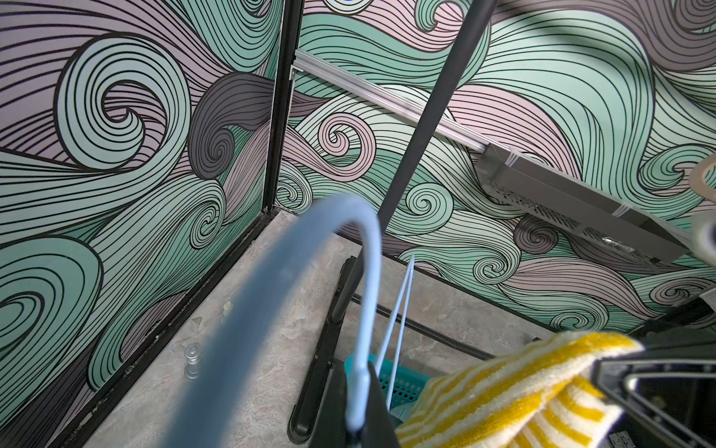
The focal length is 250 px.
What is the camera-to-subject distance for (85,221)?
0.276 meters

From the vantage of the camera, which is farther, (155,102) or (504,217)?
(504,217)

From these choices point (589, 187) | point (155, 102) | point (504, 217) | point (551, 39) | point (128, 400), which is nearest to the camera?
point (155, 102)

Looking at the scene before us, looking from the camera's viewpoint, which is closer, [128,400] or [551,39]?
[128,400]

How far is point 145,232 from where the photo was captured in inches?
14.41

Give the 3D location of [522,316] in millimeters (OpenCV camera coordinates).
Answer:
(554, 268, 823)

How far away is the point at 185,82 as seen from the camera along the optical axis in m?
0.338

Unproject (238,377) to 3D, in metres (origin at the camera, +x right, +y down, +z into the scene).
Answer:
(-0.021, 0.025, 0.045)

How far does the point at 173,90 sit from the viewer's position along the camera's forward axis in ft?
1.066

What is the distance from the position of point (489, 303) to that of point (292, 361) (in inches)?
24.50

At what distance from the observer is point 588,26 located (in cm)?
45.4

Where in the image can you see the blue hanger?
(372, 264)

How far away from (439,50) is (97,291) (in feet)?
2.256

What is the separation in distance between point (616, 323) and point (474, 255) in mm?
486

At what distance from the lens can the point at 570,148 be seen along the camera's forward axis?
569 millimetres

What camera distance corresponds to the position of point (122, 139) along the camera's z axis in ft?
0.933

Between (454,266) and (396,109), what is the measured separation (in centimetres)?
48.5

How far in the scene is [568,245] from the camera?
68.4cm
